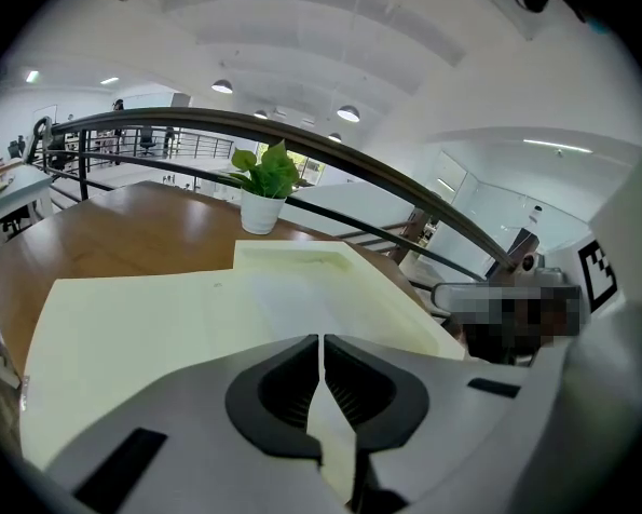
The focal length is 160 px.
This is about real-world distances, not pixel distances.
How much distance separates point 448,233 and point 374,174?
372.8 centimetres

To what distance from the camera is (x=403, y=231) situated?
222.6 cm

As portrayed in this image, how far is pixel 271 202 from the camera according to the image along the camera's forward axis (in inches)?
12.91

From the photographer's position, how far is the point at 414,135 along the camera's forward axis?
2462mm

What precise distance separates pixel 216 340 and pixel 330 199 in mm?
1883

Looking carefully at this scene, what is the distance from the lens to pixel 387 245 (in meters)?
2.335

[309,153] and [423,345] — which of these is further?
[309,153]

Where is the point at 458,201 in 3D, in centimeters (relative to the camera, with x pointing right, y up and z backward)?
(305.6, 124.8, -291.3)

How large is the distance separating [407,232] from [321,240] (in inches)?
84.29

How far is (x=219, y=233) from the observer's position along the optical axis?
1.044ft

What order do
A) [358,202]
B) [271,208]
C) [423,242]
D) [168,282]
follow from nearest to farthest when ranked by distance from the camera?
[168,282], [271,208], [358,202], [423,242]

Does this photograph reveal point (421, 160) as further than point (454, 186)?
No

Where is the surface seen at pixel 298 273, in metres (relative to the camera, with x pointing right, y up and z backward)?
(-0.041, -0.030, -0.291)

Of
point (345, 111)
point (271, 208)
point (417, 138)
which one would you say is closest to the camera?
point (271, 208)

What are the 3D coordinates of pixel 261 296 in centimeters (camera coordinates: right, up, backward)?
(-8.6, -5.7, -22.6)

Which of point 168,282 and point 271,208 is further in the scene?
point 271,208

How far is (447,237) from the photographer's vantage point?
3.106 m

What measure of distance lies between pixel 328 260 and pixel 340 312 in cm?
11.3

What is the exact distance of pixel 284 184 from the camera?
329mm

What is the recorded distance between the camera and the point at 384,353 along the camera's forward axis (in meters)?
0.071

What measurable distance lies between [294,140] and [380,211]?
1.820m

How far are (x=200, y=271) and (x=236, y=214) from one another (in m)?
0.250

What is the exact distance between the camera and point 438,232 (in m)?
3.277
